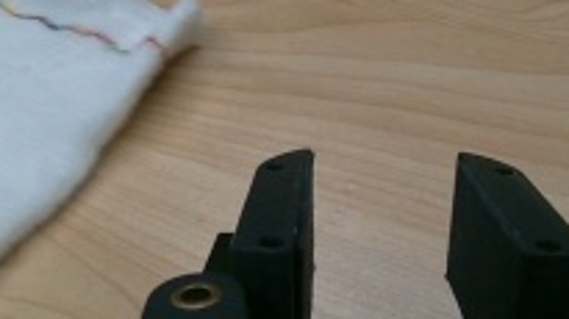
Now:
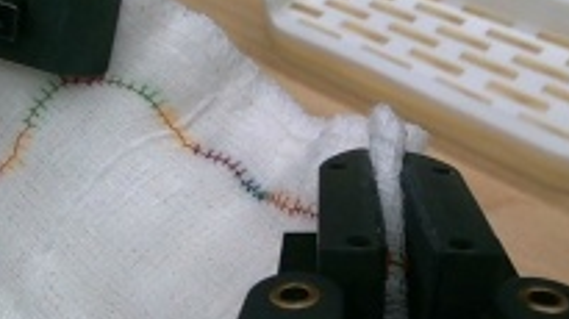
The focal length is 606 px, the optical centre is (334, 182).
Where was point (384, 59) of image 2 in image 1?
out of view
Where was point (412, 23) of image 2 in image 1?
out of view
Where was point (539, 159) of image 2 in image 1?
out of view
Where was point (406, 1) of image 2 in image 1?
out of view
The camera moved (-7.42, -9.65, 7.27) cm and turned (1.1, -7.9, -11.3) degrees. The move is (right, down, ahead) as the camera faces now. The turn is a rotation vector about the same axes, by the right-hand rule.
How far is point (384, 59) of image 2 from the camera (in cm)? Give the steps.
Same point in image 1: out of view, so can't triangulate
Depth by eye ≈ 21.0 cm
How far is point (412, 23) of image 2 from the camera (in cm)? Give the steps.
Same point in image 1: out of view, so can't triangulate
Depth by eye ≈ 22.9 cm
